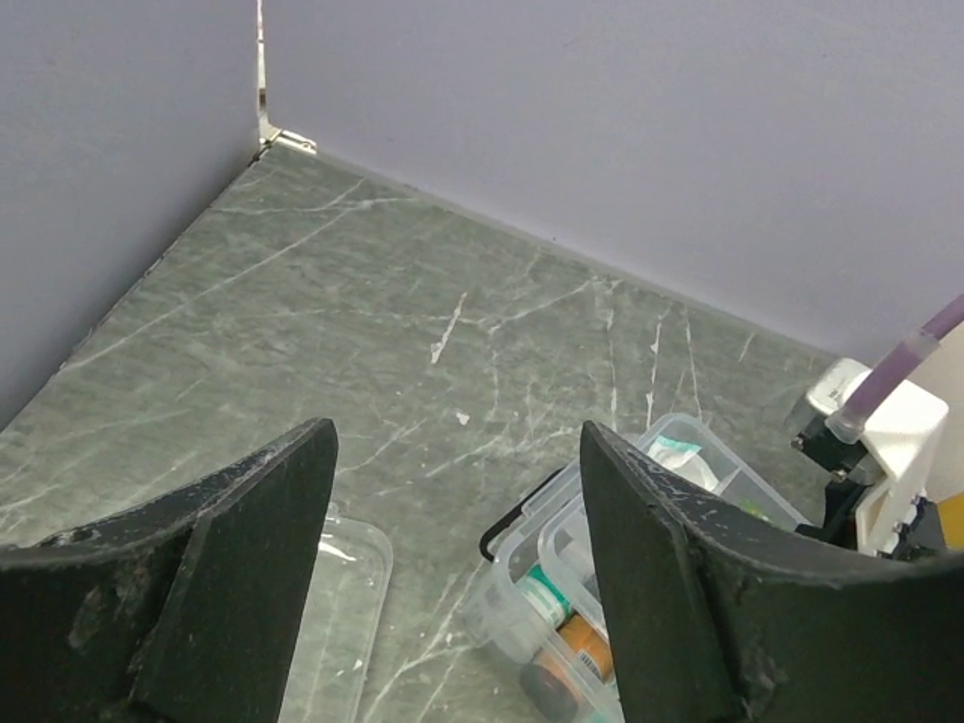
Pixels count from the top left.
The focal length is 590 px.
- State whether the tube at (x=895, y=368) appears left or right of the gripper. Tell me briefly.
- Confirmed: right.
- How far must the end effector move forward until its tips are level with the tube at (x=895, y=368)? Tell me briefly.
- Approximately 0.050 metres.
